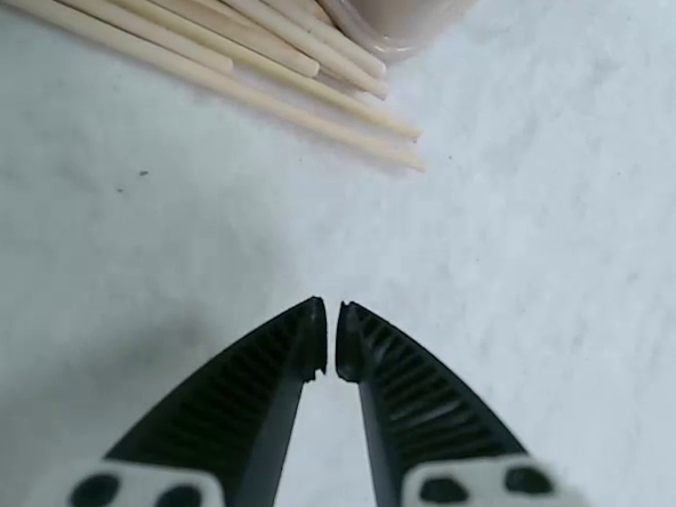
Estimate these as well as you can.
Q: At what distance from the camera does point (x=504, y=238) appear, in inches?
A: Maybe 7.5 inches.
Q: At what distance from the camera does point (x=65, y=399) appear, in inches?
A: Maybe 5.2 inches.
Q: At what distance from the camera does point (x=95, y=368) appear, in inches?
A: Maybe 5.4 inches.
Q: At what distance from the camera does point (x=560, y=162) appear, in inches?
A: Maybe 8.1 inches.
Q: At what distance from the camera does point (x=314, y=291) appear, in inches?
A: Maybe 6.4 inches.
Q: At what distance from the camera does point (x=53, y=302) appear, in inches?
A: Maybe 5.4 inches.
